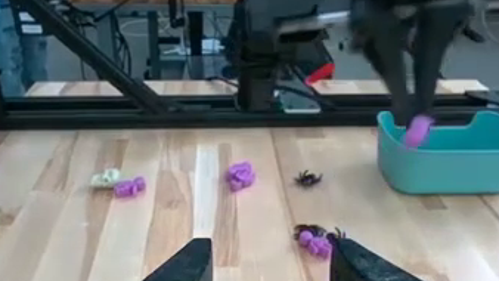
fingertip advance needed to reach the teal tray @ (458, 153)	37 centimetres
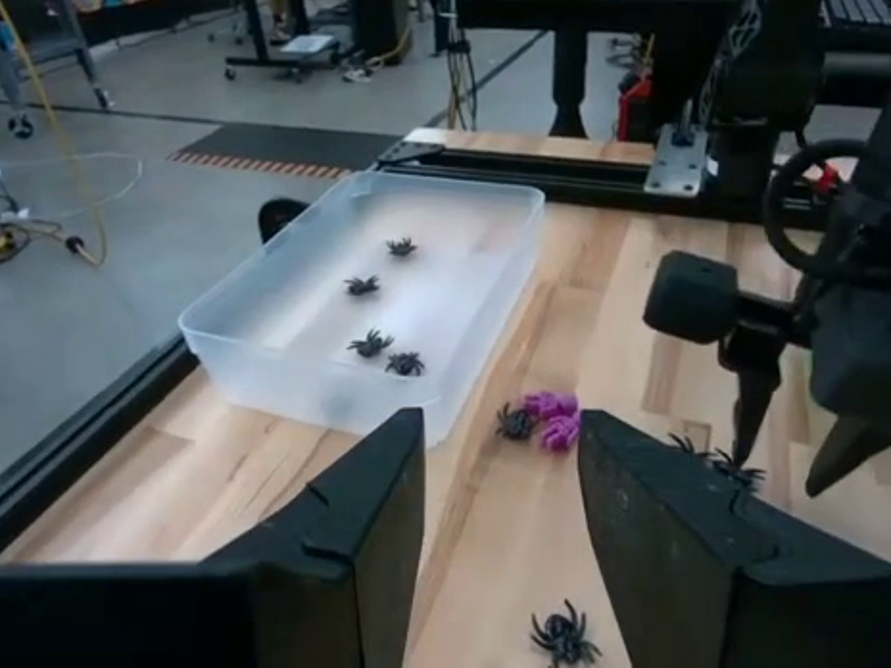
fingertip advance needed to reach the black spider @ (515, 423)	25 centimetres
